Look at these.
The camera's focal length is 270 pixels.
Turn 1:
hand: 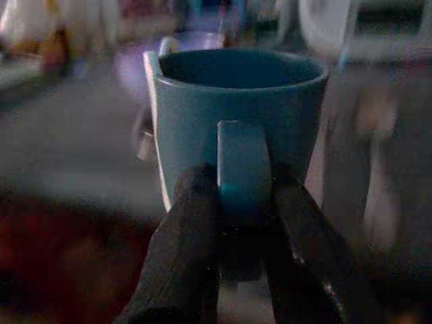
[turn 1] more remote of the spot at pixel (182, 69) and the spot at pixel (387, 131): The spot at pixel (387, 131).
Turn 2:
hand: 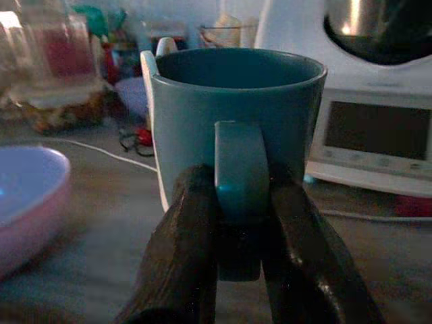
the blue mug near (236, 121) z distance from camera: 0.088 m.
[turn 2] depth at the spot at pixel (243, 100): 0.086 m.
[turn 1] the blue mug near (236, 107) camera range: 0.084 m.
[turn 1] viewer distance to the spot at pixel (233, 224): 0.076 m.
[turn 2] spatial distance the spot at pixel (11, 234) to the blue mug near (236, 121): 0.176 m.
